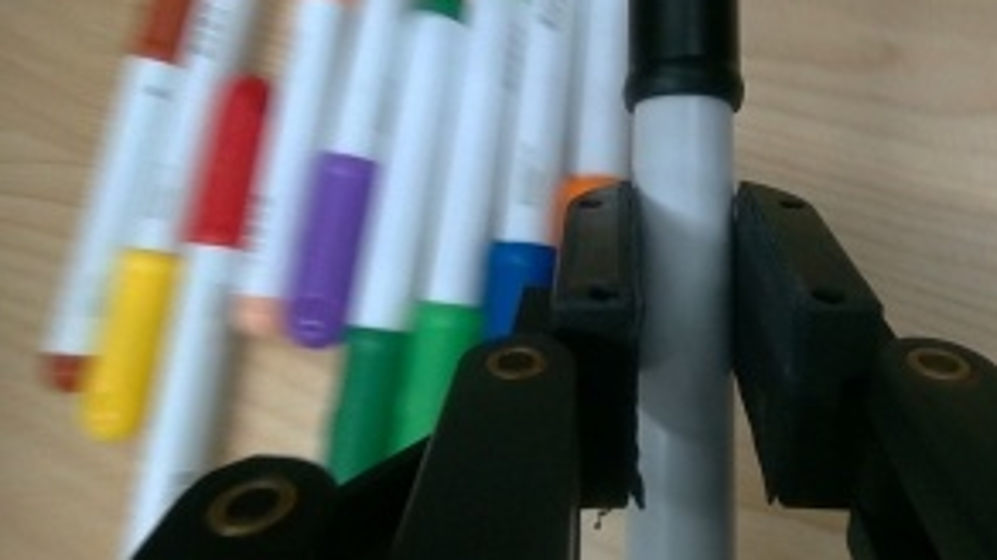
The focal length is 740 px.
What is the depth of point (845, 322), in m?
0.075
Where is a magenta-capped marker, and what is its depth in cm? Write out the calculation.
Pixel: (322, 281)
Edges: (309, 346), (348, 155)
Apparent span = √((348 - 309)² + (346 - 155)²) = 195 px
Actual span ≈ 4.7 cm
Depth = focal length · actual span / apparent span = 740 · 4.7 / 195 = 17.8 cm
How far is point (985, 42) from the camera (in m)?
0.179
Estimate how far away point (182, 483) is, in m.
0.176
